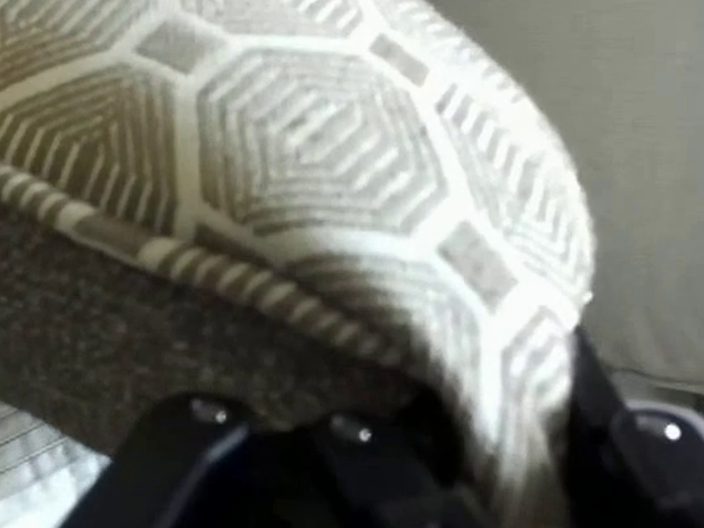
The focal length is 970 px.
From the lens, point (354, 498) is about 109 mm away.
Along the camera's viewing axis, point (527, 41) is 664 mm out.
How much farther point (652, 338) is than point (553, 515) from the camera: 551 mm.
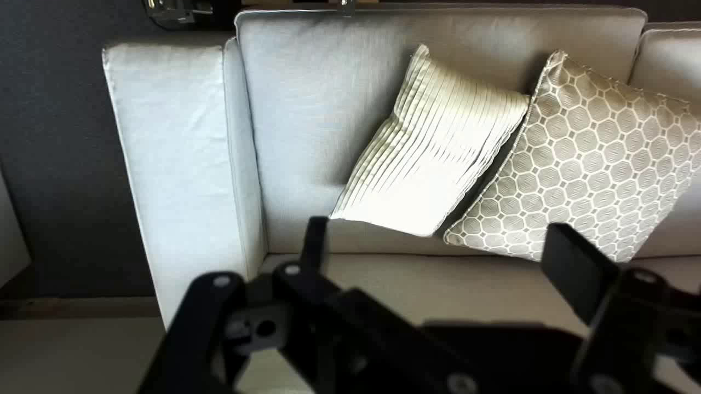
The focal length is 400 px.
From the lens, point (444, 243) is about 1095 mm away.
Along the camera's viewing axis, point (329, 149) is 950 mm out.
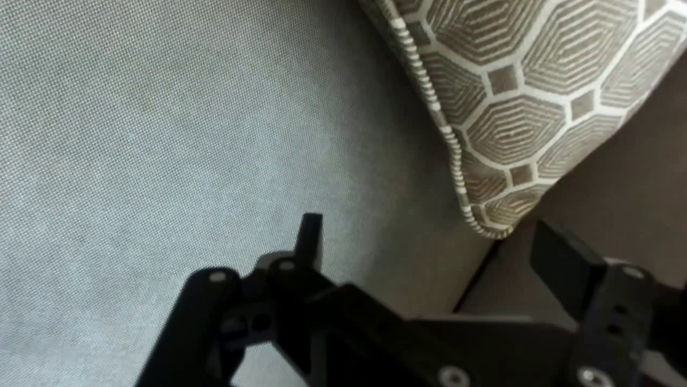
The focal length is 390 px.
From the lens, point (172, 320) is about 92 mm away.
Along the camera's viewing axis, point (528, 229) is 337 mm out.
